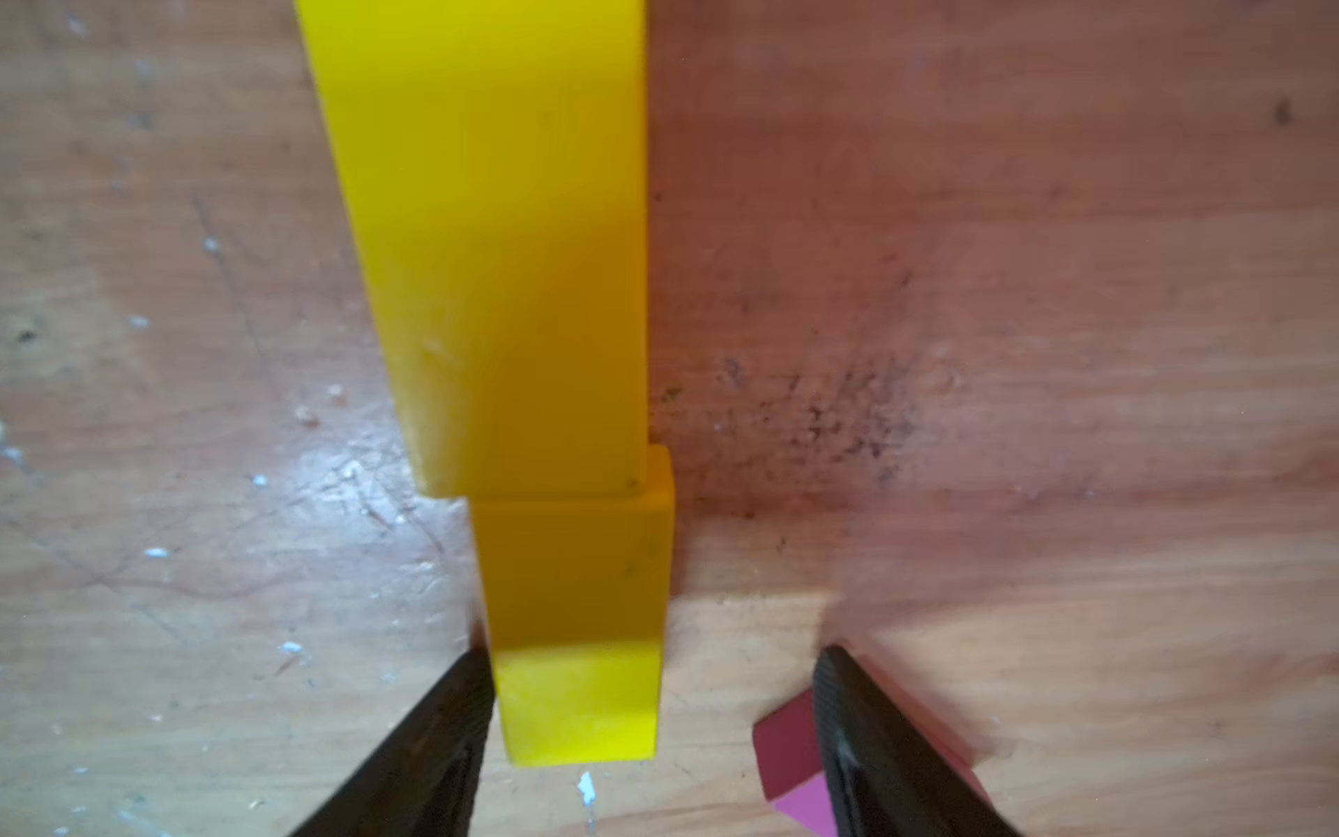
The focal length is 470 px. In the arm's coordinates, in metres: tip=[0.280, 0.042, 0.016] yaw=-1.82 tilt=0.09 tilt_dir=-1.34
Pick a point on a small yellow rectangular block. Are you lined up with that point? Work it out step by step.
Small yellow rectangular block: at (574, 570)
Where the gripper would land: (659, 677)
Gap right in the picture: about -0.013 m
Gap up in the picture: about 0.037 m
Picture right, in the arm's axes = (cos(yaw), sin(yaw)) = (cos(-1.82), sin(-1.82)) = (-0.247, -0.969)
Picture up, in the arm's axes = (-sin(yaw), cos(yaw)) = (0.969, -0.247)
Move = gap right * picture right + gap up * picture up = -0.013 * (-0.247, -0.969) + 0.037 * (0.969, -0.247) = (0.039, 0.003) m
Target = tip + move = (0.280, 0.042) + (0.039, 0.003) = (0.319, 0.045) m
Distance to move = sqrt(0.039^2 + 0.003^2) = 0.039 m
Lined up (within 0.02 m)? 0.039 >= 0.02, so no
